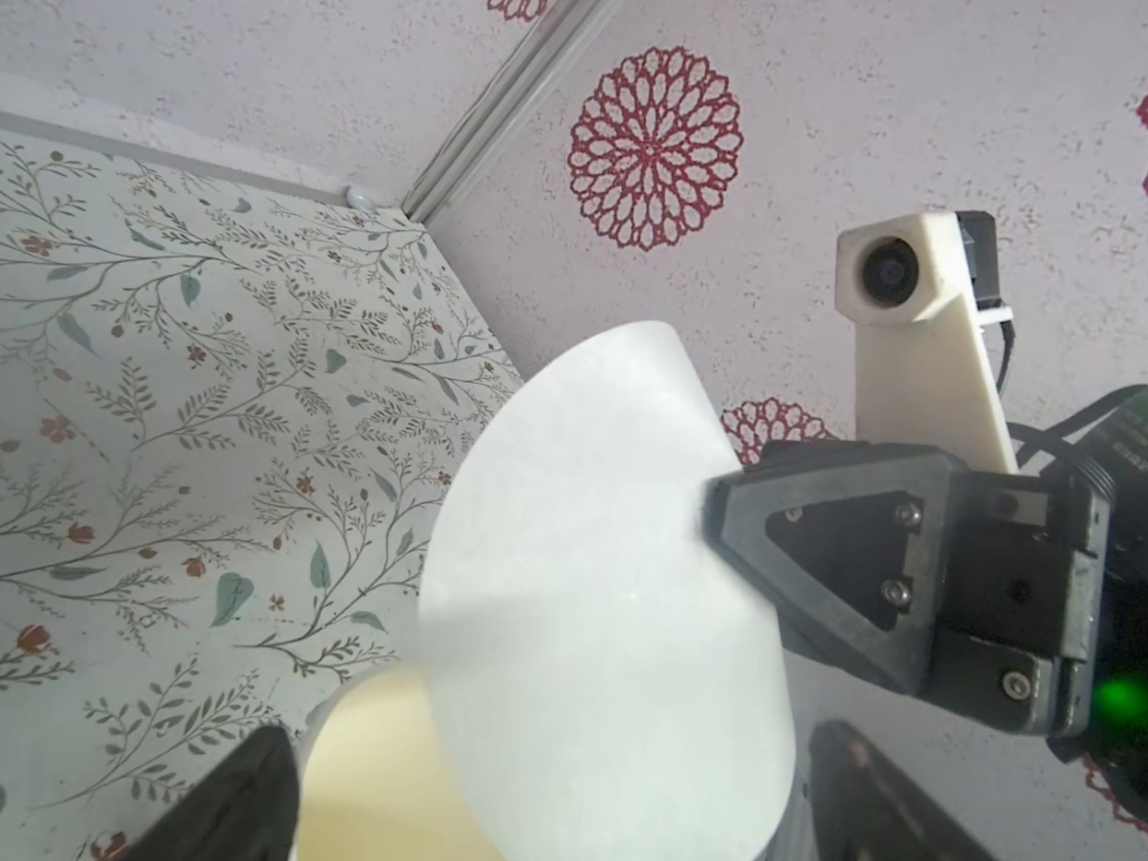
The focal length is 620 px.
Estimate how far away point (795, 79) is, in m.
0.646
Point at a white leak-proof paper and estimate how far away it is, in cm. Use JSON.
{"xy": [603, 658], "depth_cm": 13.6}
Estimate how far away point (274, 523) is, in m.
0.392
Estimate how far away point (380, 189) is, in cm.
77.2
